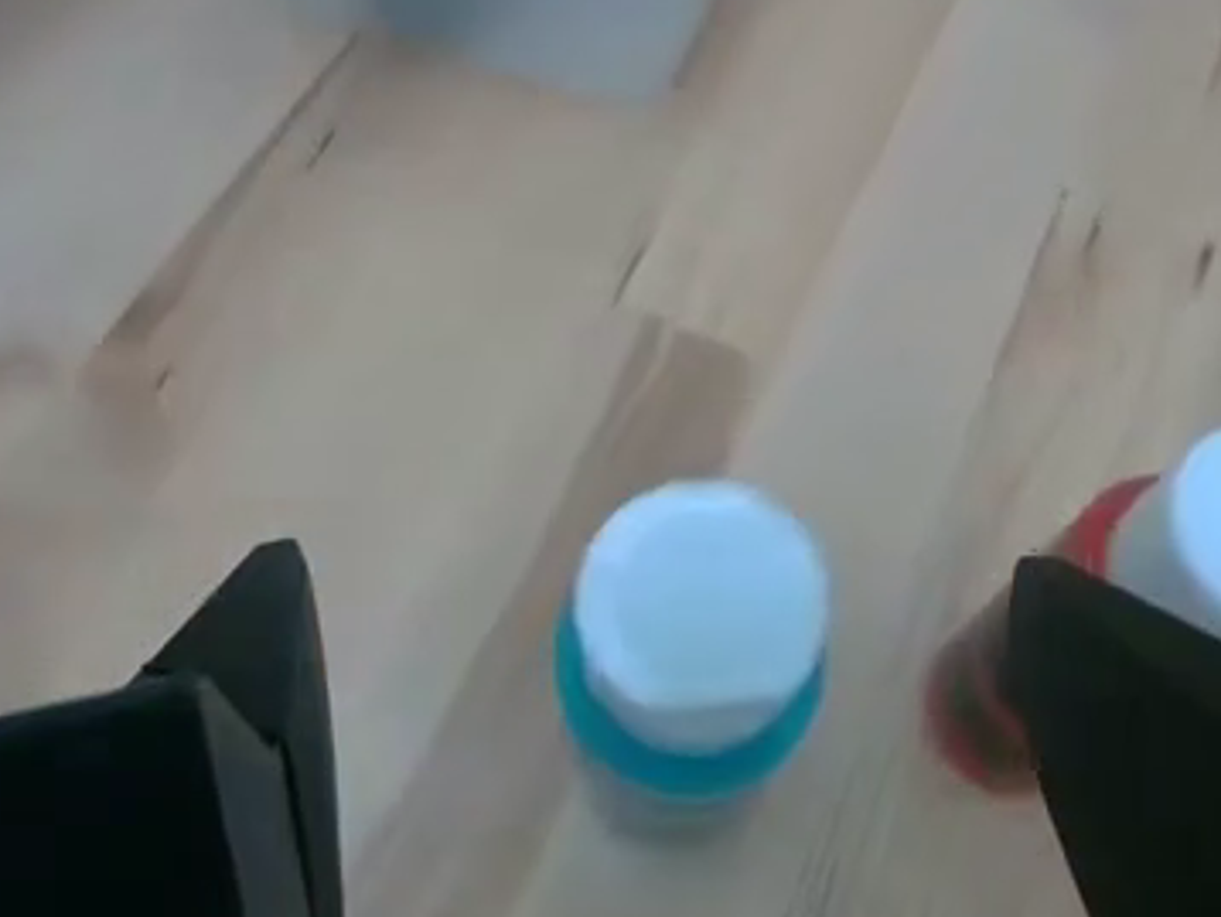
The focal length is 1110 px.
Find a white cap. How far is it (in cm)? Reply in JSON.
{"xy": [704, 584], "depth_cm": 11.5}
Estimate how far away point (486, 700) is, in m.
0.205
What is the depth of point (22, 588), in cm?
20.7
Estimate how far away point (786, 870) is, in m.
0.195
